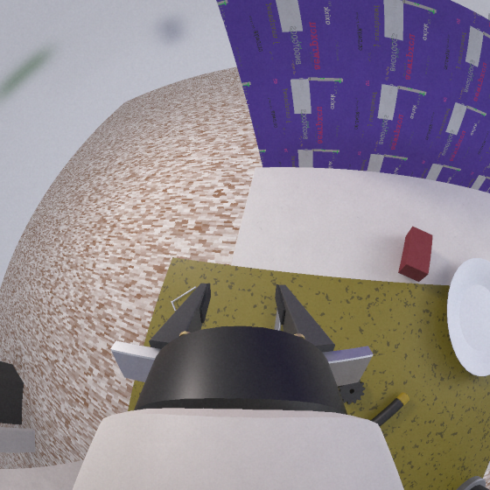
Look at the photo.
Input: gap between jaw tips and point (380, 356)? Reply in plain English.
Output: Roughly 255 mm.
Input: What depth would a depth sensor at the camera report for the block? Reply in plain English.
Output: Roughly 259 mm from the viewpoint.
Input: do i go right to grab the hex key? (yes/no)
Output: no
Input: Up or down, in the image from the gripper's camera, to point the fingers at the hex key? Reply in plain English.
Output: Move the hand down.
Input: Should you shift left or right to be lined up with the plate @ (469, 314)? Reply in plain English.
Output: Right, judging by the image.
